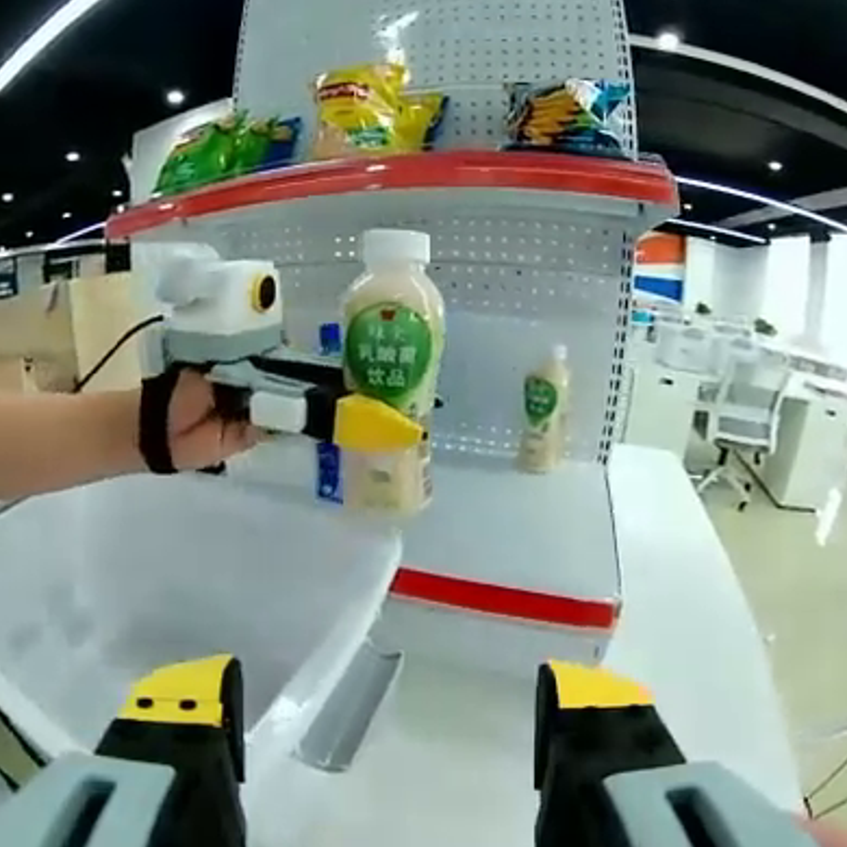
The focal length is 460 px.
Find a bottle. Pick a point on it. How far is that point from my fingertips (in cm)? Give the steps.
Where the fingertips would meet: at (437, 630), depth ≈ 12.8 cm
Bottle: at (548, 383), depth ≈ 57.2 cm
Forward = object depth - fingertip depth = 57.2 - 12.8 = 44.4 cm
Right of the fingertips ≈ 18.2 cm
Down from the fingertips ≈ -13.4 cm
Total distance = √(forward² + right² + down²) = √(44.4² + 18.2² + (-13.4)²) = 49.8 cm
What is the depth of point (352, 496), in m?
0.29
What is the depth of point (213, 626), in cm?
47.4
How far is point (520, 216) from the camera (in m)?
0.59
